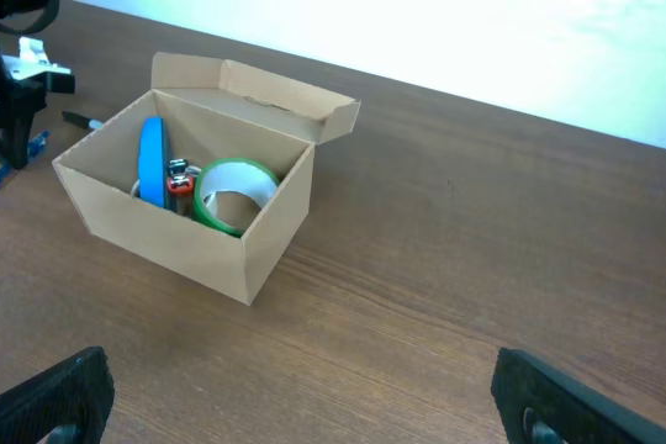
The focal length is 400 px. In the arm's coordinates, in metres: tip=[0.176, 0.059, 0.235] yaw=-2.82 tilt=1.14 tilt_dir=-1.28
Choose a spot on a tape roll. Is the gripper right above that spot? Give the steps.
Tape roll: at (242, 176)
Going straight down, the gripper lands: below the picture
Gap right in the picture ≈ -0.055 m
Gap up in the picture ≈ 0.272 m
Picture right, in the arm's axes = (cos(yaw), sin(yaw)) = (cos(-2.82), sin(-2.82)) = (-0.949, -0.316)
Picture up, in the arm's axes = (-sin(yaw), cos(yaw)) = (0.316, -0.949)
Move = gap right · picture right + gap up · picture up = -0.055 · (-0.949, -0.316) + 0.272 · (0.316, -0.949) = (0.138, -0.241) m
New position = tip + move = (0.176, 0.059) + (0.138, -0.241) = (0.314, -0.182) m
Length of the move = √(0.138² + (-0.241)²) = 0.278 m
Lined up (within 0.02 m)? 0.278 ≥ 0.02, so no
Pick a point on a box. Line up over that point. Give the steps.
Box: at (239, 111)
Going straight down, the gripper lands: below the picture
Gap right in the picture ≈ -0.063 m
Gap up in the picture ≈ 0.339 m
Picture right, in the arm's axes = (cos(yaw), sin(yaw)) = (cos(-2.82), sin(-2.82)) = (-0.949, -0.316)
Picture up, in the arm's axes = (-sin(yaw), cos(yaw)) = (0.316, -0.949)
Move = gap right · picture right + gap up · picture up = -0.063 · (-0.949, -0.316) + 0.339 · (0.316, -0.949) = (0.167, -0.302) m
New position = tip + move = (0.176, 0.059) + (0.167, -0.302) = (0.343, -0.243) m
Length of the move = √(0.167² + (-0.302)²) = 0.345 m
Lined up before the move (within 0.02 m)? 0.345 ≥ 0.02, so no
